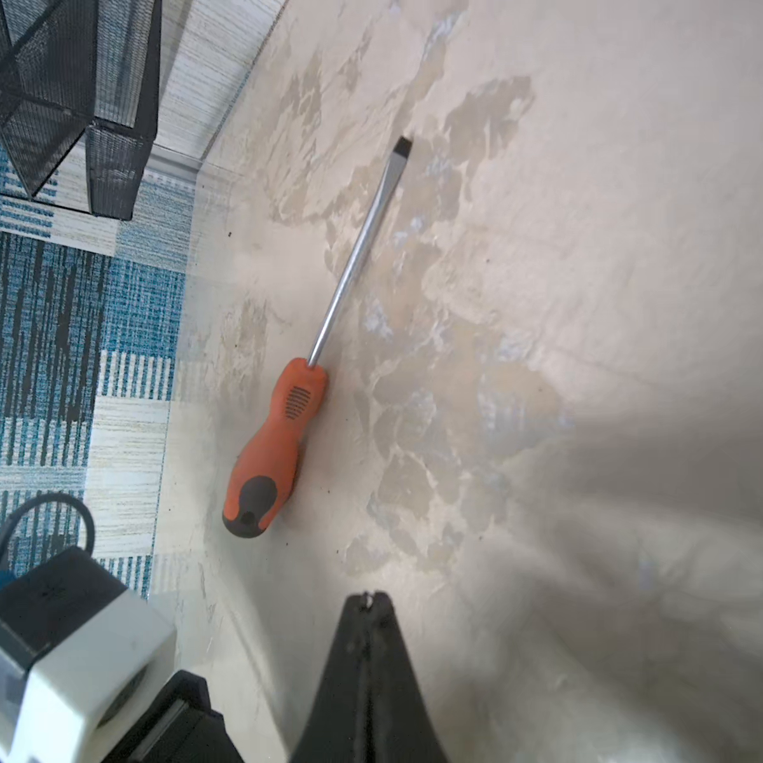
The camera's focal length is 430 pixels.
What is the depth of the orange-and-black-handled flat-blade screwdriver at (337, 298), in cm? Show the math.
Physical span: about 19.8 cm
Edges: (239, 536), (404, 137)
Span in the image = sqrt((404 - 239)^2 + (536 - 137)^2) = 432 px
Depth = focal length * physical span / span in the image = 430 * 19.8 / 432 = 19.7 cm
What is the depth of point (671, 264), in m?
0.086
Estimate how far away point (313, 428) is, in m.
0.222
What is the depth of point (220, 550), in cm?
34.1
